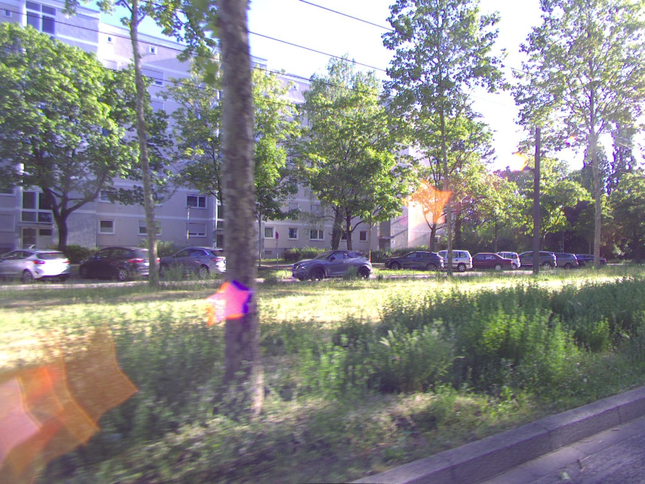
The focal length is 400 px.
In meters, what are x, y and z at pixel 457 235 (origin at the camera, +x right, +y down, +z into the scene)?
(17.26, -0.82, 49.62)

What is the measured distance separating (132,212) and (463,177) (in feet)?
99.2

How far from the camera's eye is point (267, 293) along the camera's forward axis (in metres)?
10.9

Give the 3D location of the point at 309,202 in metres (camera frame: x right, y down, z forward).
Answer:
(-1.36, -4.08, 43.03)

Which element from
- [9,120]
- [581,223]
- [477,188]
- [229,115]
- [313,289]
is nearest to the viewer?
[229,115]

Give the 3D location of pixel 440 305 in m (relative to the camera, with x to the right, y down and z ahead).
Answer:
(1.70, 0.89, 5.65)

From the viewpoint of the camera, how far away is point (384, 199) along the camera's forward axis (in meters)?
27.0

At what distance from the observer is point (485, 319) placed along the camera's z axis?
4.20m

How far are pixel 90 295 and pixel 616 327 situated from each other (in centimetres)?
1104

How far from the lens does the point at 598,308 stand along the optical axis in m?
5.77

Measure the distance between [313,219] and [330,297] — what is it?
31047 millimetres

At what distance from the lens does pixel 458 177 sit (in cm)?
3596

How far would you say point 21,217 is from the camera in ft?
107

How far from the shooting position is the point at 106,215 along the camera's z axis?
37.0 metres

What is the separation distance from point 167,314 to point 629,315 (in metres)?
7.66

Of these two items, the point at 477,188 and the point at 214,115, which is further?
the point at 477,188

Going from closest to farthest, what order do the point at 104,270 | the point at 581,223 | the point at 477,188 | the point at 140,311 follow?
1. the point at 140,311
2. the point at 104,270
3. the point at 477,188
4. the point at 581,223

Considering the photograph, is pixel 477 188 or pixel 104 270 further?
pixel 477 188

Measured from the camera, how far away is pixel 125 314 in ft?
24.1

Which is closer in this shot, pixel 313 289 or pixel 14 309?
pixel 14 309

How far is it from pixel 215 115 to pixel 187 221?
39.5 meters

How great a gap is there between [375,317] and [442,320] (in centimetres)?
202

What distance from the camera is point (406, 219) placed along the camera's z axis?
51730mm
